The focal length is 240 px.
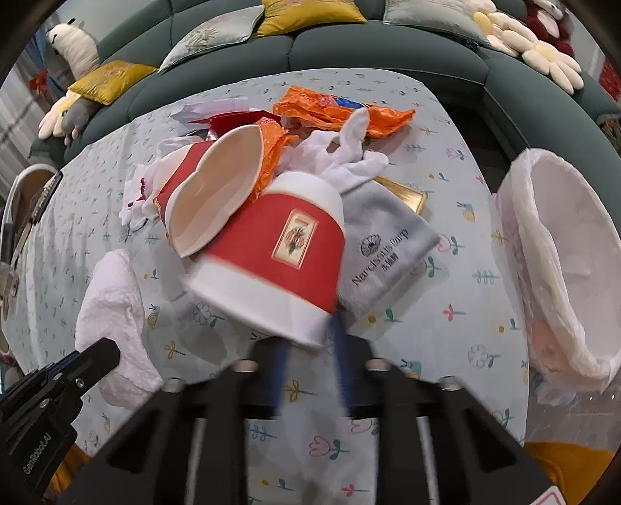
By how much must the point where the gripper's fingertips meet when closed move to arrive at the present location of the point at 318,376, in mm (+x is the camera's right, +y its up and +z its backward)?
(3, -34, -6)

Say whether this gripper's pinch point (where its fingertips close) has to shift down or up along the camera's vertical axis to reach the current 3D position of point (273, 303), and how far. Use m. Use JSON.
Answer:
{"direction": "up", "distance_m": 0.018}

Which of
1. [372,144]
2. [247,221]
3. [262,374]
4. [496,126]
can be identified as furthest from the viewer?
[496,126]

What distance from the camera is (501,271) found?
0.142 meters

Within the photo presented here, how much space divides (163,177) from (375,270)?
0.561 ft

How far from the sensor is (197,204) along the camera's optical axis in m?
0.127

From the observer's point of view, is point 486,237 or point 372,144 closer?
point 486,237

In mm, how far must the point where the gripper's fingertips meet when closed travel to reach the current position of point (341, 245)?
48

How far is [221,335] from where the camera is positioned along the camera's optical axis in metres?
0.153

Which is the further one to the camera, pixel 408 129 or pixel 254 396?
pixel 408 129

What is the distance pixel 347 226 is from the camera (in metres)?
0.154

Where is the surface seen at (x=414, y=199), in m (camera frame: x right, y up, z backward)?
(0.076, 0.045, -0.162)

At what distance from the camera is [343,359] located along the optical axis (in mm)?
84

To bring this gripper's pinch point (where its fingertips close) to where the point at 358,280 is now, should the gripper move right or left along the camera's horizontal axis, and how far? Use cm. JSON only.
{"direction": "right", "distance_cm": 2.6}

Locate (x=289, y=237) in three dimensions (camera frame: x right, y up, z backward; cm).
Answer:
(-1.0, 1.1, -11.3)

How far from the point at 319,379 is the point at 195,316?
9.9 centimetres

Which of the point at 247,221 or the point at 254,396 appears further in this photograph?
the point at 247,221

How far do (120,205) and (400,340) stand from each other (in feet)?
1.111

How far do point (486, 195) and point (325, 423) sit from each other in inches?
8.75

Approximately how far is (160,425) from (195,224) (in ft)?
0.367

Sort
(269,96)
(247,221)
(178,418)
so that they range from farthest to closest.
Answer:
(269,96) > (247,221) > (178,418)

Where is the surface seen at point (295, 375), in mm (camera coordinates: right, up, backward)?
(-10, -71, -137)

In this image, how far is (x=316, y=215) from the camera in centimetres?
12.2

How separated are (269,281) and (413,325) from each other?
9.6 cm

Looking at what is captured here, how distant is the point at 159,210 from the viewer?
0.151 m

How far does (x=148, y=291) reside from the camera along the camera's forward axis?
0.574 feet

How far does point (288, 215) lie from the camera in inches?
4.62
